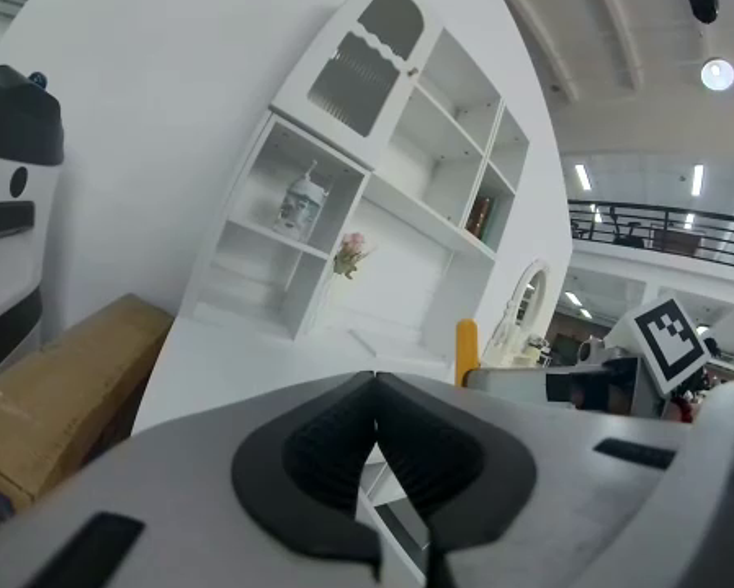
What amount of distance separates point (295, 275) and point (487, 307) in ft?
4.067

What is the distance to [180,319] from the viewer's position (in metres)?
0.480

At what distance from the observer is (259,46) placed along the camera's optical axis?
19.43 inches

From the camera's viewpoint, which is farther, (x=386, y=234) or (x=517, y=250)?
(x=517, y=250)

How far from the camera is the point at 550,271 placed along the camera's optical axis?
1.820 meters

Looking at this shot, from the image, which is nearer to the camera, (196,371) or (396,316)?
(196,371)

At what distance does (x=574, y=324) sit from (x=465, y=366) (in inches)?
320.68

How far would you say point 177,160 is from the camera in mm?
531

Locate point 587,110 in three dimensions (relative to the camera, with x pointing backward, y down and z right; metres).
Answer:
(-3.137, -3.622, 4.626)

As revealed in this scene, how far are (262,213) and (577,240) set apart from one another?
15.984 ft

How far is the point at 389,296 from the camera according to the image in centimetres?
105.5

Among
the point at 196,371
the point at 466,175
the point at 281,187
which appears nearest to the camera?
the point at 196,371

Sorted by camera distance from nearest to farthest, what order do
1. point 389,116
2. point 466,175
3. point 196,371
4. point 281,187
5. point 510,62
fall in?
point 196,371 < point 389,116 < point 281,187 < point 466,175 < point 510,62

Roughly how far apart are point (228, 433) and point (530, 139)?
1.406m

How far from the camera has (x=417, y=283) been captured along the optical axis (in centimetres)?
111.8

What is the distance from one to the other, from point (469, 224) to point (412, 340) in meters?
0.608

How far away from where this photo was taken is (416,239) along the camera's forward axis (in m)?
1.035

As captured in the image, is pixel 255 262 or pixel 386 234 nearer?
pixel 255 262

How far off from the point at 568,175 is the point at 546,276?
441.3cm

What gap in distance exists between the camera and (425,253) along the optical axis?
42.95 inches

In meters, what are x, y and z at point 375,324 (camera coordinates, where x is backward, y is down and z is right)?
(-1.060, 0.130, 0.034)

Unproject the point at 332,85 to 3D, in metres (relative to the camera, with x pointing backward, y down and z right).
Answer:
(-0.461, -0.494, -0.087)

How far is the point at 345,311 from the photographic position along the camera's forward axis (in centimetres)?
96.1
